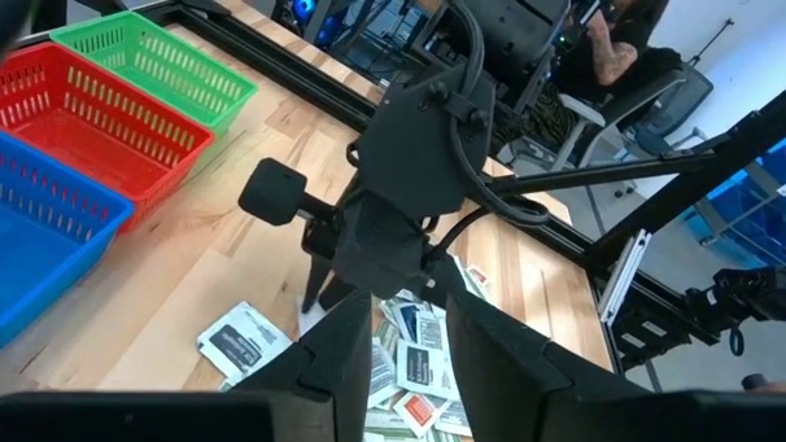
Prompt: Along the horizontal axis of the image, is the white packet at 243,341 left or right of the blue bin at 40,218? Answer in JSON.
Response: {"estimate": "right"}

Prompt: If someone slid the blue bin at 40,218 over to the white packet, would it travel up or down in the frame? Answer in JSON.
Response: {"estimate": "down"}

